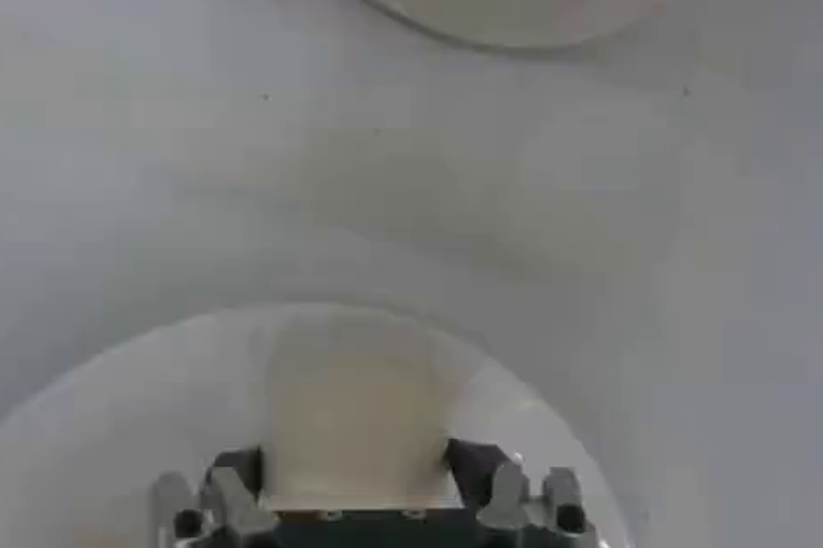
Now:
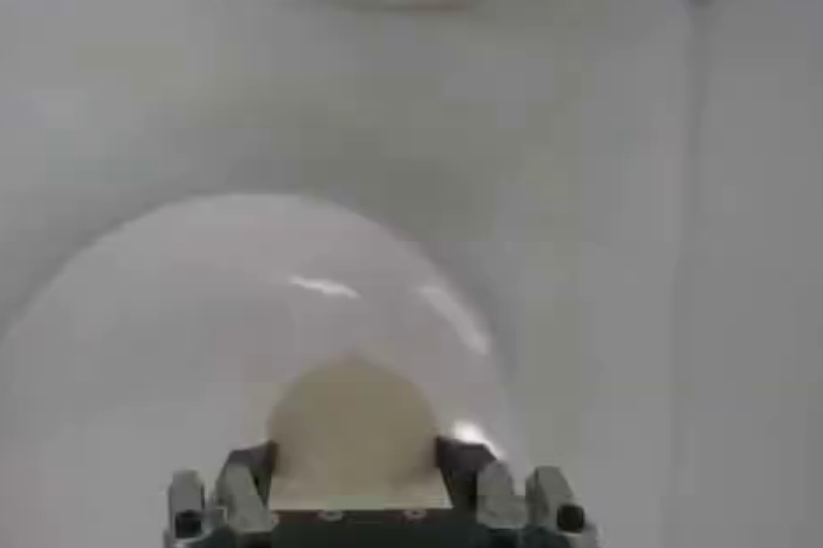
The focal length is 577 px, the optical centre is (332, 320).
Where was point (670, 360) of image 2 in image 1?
out of view
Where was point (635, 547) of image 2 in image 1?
out of view
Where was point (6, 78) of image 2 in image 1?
out of view
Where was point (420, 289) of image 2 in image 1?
[533, 446]
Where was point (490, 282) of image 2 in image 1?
[619, 428]
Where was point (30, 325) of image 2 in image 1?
out of view
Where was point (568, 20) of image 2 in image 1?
[727, 78]
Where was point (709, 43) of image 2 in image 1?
out of view
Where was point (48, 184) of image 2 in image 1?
[11, 272]
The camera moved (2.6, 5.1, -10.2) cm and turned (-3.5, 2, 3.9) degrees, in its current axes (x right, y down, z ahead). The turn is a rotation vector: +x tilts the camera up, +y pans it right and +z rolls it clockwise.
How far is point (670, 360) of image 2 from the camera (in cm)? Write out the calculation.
Match in image 1: out of view, so can't triangulate
Estimated depth ≈ 43.0 cm
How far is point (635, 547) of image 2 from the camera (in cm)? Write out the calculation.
Match in image 1: out of view, so can't triangulate
Estimated depth ≈ 41.6 cm
